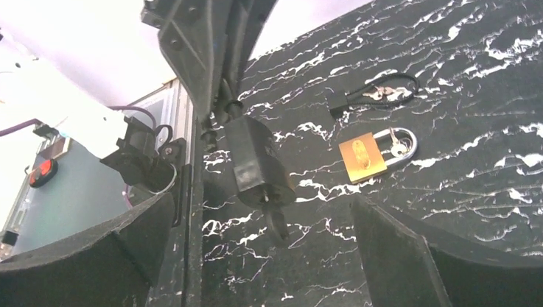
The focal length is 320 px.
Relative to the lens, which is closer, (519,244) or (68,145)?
(519,244)

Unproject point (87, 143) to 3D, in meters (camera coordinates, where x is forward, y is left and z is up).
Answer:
(0.467, 0.274, 0.015)

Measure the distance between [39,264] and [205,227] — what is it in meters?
0.461

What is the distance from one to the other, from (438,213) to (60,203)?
784 millimetres

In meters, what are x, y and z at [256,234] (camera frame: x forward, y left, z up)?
(0.464, 0.022, -0.118)

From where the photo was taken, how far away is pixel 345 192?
17.28 inches

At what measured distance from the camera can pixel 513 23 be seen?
1.530 ft

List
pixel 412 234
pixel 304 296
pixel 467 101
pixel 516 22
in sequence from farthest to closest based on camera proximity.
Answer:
1. pixel 516 22
2. pixel 467 101
3. pixel 304 296
4. pixel 412 234

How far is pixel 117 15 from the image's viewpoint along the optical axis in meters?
0.665

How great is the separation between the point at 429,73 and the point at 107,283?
511mm

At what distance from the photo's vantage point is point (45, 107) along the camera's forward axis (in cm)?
41.3

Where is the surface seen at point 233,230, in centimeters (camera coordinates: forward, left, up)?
(48.7, 5.9, -11.7)

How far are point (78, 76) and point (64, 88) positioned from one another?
0.397 m

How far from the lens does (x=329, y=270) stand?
0.391m

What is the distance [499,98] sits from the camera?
16.29 inches

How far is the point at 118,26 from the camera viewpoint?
2.244ft

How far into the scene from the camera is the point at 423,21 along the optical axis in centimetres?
54.5

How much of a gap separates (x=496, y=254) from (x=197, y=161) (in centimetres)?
56.9

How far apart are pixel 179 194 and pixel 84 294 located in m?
0.518

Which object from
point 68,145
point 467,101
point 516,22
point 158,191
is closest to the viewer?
point 467,101

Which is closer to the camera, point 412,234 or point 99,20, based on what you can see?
point 412,234

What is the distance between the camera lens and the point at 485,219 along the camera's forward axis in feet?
1.142

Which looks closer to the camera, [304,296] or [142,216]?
[142,216]
